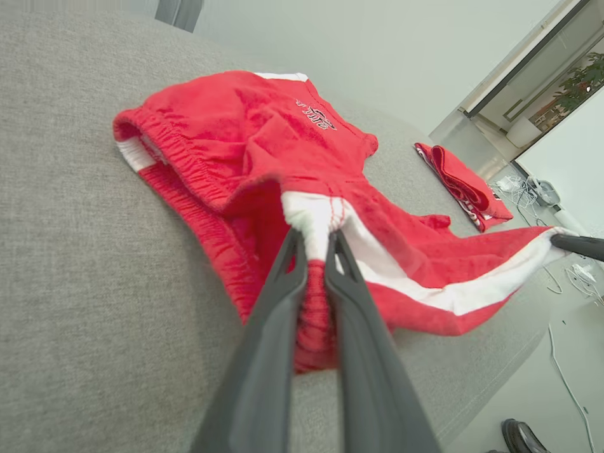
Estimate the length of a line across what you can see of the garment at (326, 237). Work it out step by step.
Physical span ≈ 24.1 cm
Edges: (120, 113), (473, 326)
Span in pixels = sqrt((473 - 120)^2 + (326 - 113)^2) = 412 px
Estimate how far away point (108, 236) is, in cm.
15.3
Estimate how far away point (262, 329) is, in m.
0.065
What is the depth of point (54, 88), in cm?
18.6
